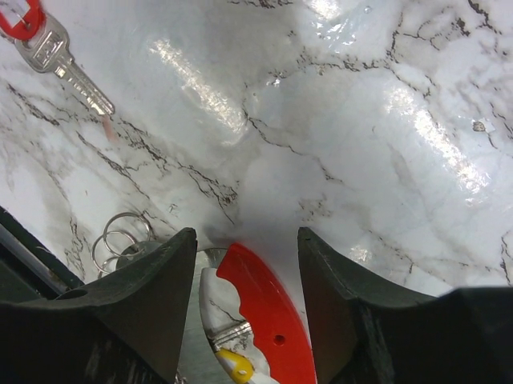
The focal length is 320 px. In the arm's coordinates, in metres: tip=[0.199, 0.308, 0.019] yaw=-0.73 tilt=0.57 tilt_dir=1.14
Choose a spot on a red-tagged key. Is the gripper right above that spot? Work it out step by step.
Red-tagged key: pixel (24, 31)
Where the gripper would land: (249, 228)
Offset right in the picture ≈ -0.103 m
Offset up in the picture ≈ 0.092 m
Picture right, in the arm's axes = (cos(yaw), sin(yaw)) = (cos(-0.73), sin(-0.73)) = (0.745, -0.667)
Picture up, in the arm's axes = (-sin(yaw), cos(yaw)) = (0.667, 0.745)
Move = offset right × picture right + offset up × picture up = -0.103 × (0.745, -0.667) + 0.092 × (0.667, 0.745) = (-0.015, 0.137) m
Goal = tip + move = (0.199, 0.308) + (-0.015, 0.137) = (0.184, 0.445) m
Length of the move = √((-0.015)² + 0.137²) = 0.138 m
Lined up (within 0.02 m)? 0.138 ≥ 0.02, so no
